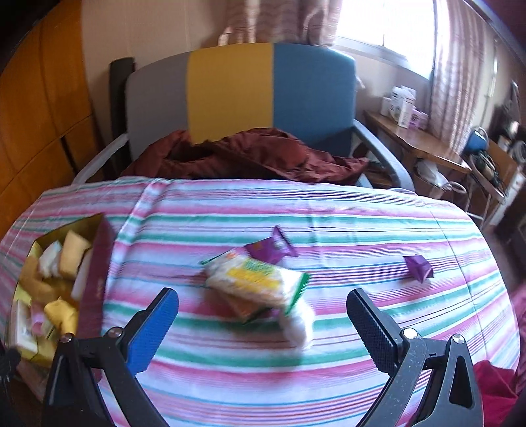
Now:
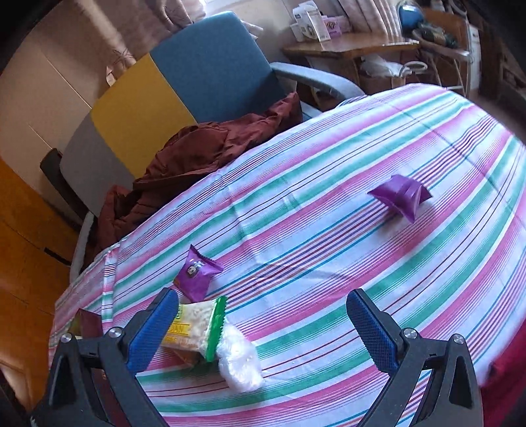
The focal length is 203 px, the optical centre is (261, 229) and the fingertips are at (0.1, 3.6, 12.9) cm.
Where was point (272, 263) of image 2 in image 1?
[332, 269]
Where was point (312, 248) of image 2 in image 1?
[359, 272]
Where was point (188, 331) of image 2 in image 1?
[275, 286]
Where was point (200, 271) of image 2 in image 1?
[281, 248]
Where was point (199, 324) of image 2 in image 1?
[288, 285]
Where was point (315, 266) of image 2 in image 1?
[359, 283]
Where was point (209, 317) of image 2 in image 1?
[295, 283]
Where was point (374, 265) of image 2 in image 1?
[391, 298]
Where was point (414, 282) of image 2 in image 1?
[410, 317]
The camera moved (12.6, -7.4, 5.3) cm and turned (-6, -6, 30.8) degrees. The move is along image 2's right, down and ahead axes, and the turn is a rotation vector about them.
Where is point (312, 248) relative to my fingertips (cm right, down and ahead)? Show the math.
Same point in image 1: (359, 272)
Lens distortion: too large to triangulate
Depth by eye: about 20.1 cm
Right of the camera = (x - centre x) * depth / focal length = (312 - 261) * 20.1 / 203 = 5.0 cm
Down from the camera = (y - centre y) * depth / focal length = (248 - 229) * 20.1 / 203 = 1.9 cm
Offset = (right, down, depth) - fingertips = (5.0, 1.9, 20.1) - (0.1, 3.6, 12.9) = (4.9, -1.7, 7.2) cm
Would closing now pinch that exact spot? no
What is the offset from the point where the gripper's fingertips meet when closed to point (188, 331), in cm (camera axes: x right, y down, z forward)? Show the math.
Same point in image 1: (275, 286)
Lens distortion: too large to triangulate
Depth by eye: about 15.7 cm
Right of the camera: about -6.6 cm
Down from the camera: about 9.1 cm
Offset = (right, down, depth) - fingertips = (-6.6, 9.1, 15.7) - (0.1, 3.6, 12.9) = (-6.7, 5.5, 2.8) cm
Would closing now pinch that exact spot? no
